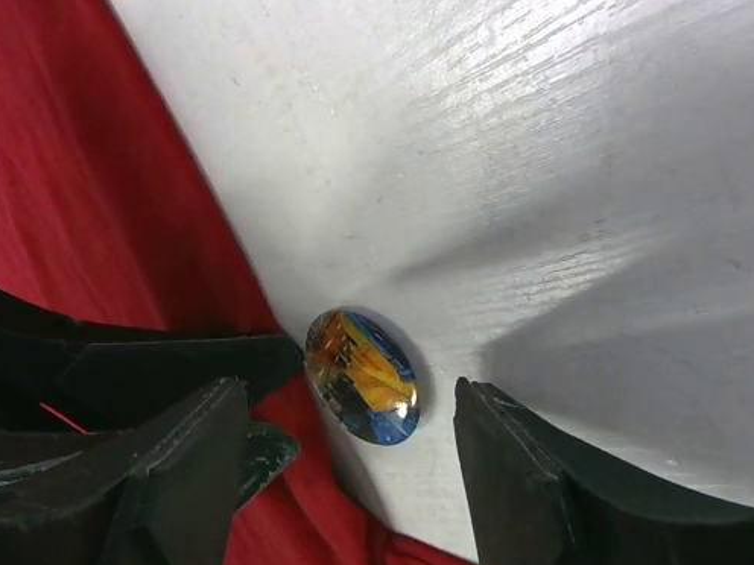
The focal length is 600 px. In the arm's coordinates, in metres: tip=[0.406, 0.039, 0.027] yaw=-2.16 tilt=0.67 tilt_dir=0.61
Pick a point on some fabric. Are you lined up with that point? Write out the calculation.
Fabric: at (32, 167)
Where the gripper would land if lowered vertically: (388, 319)
Error right in the image ~ -0.174 m
Error up in the image ~ -0.004 m
Image right, in the arm's axes = (cos(yaw), sin(yaw)) = (cos(-2.16), sin(-2.16)) = (-0.556, -0.831)
Image up, in the arm's axes = (-sin(yaw), cos(yaw)) = (0.831, -0.556)
Move = error right * image right + error up * image up = -0.174 * (-0.556, -0.831) + (-0.004) * (0.831, -0.556) = (0.093, 0.147) m
Target = tip + move = (0.406, 0.039) + (0.093, 0.147) = (0.499, 0.186) m
Length of the move = sqrt(0.093**2 + 0.147**2) = 0.174 m
Lined up (within 0.02 m)? 0.174 >= 0.02, so no
